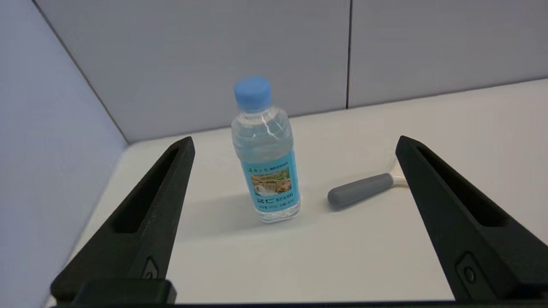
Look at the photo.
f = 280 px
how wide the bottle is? 2.2 inches
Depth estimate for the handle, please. 13.4 inches
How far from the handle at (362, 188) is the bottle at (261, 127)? 6.3 inches
